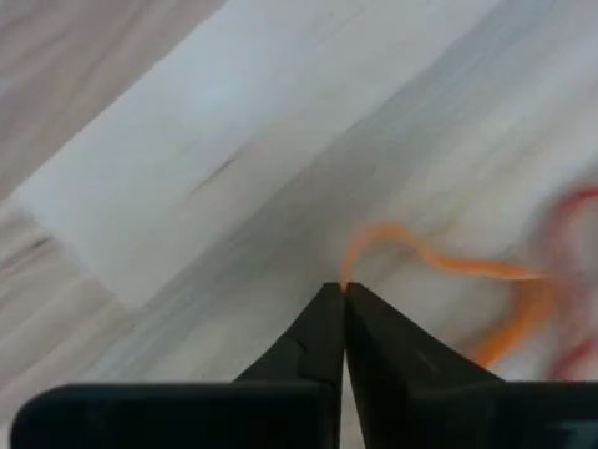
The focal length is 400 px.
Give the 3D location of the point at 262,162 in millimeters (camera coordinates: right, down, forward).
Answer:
(-10, -16, 106)

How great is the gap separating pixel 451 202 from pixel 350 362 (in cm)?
5.2

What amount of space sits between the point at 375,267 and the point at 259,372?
0.195 ft

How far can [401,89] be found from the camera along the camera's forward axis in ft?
0.344

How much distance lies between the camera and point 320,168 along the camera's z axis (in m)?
0.107

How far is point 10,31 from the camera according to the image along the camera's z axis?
0.097 meters

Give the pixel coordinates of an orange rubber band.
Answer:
[444,265]

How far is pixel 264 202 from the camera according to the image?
0.353 ft

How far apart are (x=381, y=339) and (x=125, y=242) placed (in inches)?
2.82

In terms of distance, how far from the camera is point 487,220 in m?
0.113

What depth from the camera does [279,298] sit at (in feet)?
0.368

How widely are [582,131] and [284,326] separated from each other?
0.100m

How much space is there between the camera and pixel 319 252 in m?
0.111

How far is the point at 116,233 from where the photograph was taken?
0.349 ft

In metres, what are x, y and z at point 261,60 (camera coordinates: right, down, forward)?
(-0.009, -0.041, 0.101)
